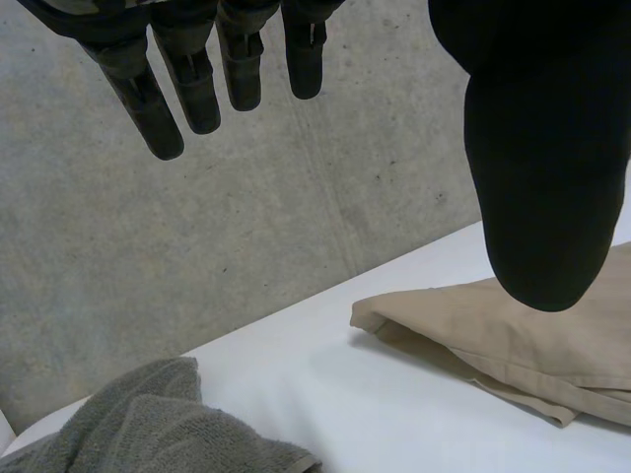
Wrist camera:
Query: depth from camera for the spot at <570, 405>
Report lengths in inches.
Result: 10 inches
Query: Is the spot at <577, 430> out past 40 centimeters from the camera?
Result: no
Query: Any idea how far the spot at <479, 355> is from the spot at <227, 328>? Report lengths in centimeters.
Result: 43 centimeters
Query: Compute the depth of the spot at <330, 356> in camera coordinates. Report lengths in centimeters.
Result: 44 centimeters
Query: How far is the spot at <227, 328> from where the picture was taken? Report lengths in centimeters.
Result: 64 centimeters
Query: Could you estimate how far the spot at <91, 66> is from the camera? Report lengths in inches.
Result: 21 inches
